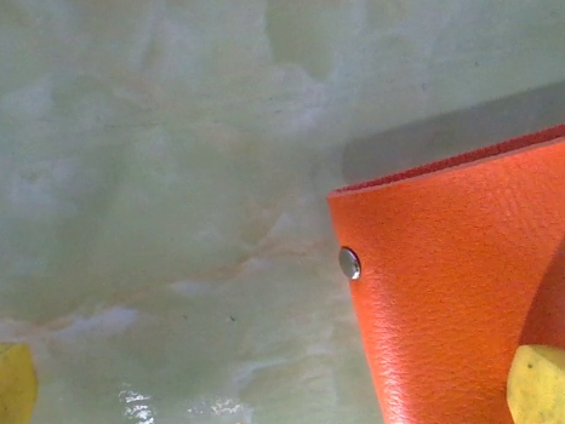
Q: Is point x=193, y=156 less than 43 millimetres away from where the picture was taken?
A) No B) Yes
A: A) No
Q: What is the distance between the camera and point x=506, y=108?
A) 166 millimetres B) 101 millimetres C) 62 millimetres
A: B) 101 millimetres
Q: How far does the camera sit from point x=348, y=397?
A) 107 millimetres B) 176 millimetres
A: A) 107 millimetres
Q: Is the separation between point x=74, y=211 and the camera under 40 millimetres?
A) Yes B) No
A: B) No
Q: Estimate depth: point x=244, y=274.
A) 50 millimetres B) 102 millimetres
A: B) 102 millimetres
Q: Say the depth of point x=416, y=154.
A) 57 millimetres B) 101 millimetres
A: B) 101 millimetres
